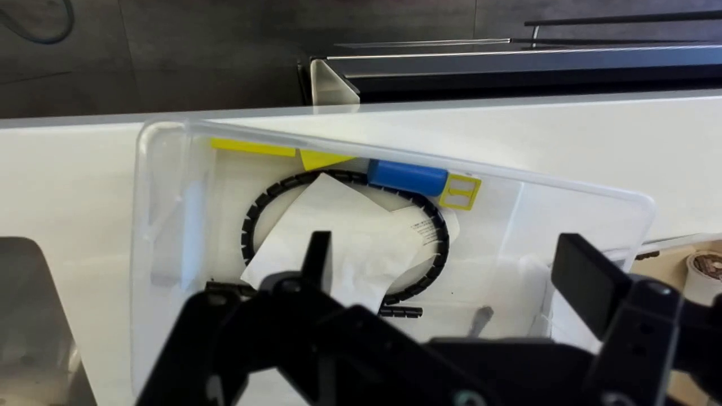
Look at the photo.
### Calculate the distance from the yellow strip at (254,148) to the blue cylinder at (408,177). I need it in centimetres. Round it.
12 centimetres

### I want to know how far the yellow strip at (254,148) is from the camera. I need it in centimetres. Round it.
30 centimetres

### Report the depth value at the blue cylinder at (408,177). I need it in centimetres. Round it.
33 centimetres

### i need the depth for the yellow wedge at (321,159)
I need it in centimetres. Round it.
31 centimetres

